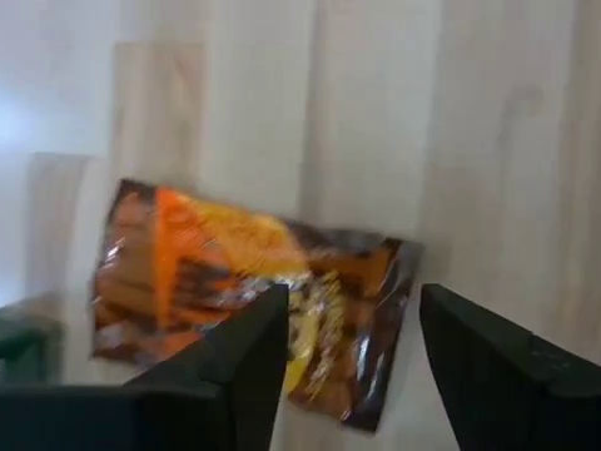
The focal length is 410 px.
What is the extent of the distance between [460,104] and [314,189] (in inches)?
2.44

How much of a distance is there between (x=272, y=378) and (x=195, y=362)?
2.5cm

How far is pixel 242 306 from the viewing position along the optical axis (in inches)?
6.13

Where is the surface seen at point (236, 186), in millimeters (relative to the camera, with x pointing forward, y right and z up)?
(167, -26, 16)

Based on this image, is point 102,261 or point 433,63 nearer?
point 433,63

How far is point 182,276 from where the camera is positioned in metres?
0.16

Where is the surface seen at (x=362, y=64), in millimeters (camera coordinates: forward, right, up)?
(152, 23, 61)

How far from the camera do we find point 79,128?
18.4 cm

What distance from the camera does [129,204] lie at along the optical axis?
0.17 metres

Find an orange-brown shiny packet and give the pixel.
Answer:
[233, 301]

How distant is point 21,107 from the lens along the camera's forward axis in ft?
0.62

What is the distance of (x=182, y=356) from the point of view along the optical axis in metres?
0.07

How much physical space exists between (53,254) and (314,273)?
12.6cm

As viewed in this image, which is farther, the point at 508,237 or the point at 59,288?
the point at 59,288

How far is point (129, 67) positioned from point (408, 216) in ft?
0.43

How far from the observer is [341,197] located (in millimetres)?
157

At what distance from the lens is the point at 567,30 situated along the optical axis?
0.440ft
